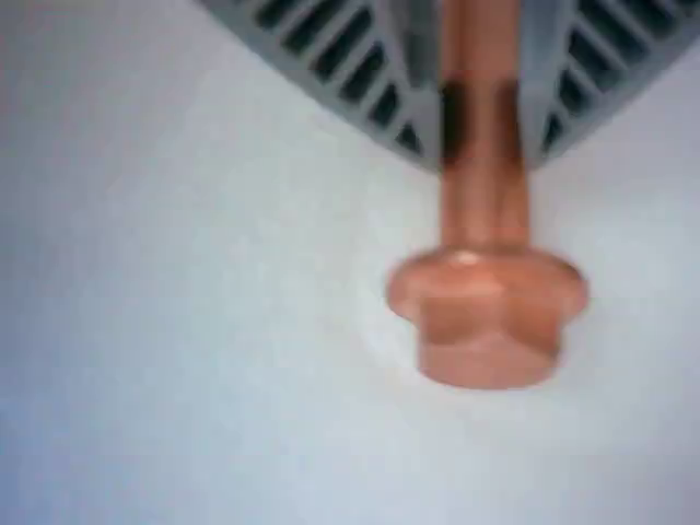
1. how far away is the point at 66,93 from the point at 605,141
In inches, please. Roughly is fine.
4
